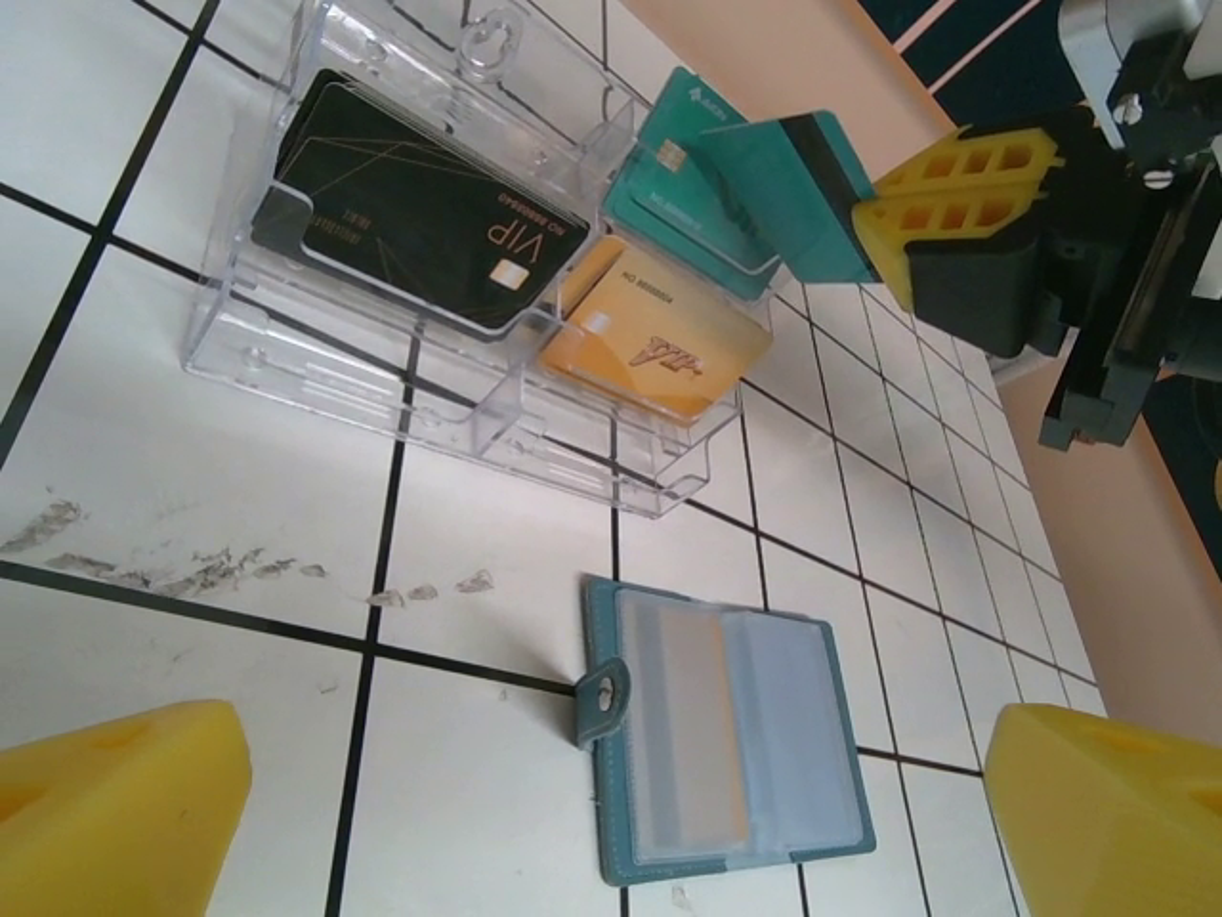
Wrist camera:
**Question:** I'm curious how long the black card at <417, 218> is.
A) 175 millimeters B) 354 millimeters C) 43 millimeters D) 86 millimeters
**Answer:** D) 86 millimeters

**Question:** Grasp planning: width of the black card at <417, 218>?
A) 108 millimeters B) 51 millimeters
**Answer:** B) 51 millimeters

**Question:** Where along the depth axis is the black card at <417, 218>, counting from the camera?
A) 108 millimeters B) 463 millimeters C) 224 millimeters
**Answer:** C) 224 millimeters

